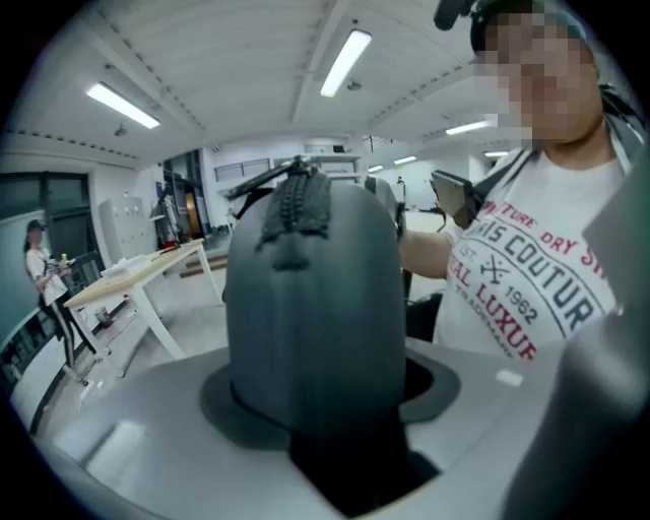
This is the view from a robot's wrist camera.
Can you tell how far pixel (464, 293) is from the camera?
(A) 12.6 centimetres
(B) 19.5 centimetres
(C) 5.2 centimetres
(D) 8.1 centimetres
B

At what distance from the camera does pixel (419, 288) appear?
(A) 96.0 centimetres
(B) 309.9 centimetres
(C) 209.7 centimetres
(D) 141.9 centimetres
D

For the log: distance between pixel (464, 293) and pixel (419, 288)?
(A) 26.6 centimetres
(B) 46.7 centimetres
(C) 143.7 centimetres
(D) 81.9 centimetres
C

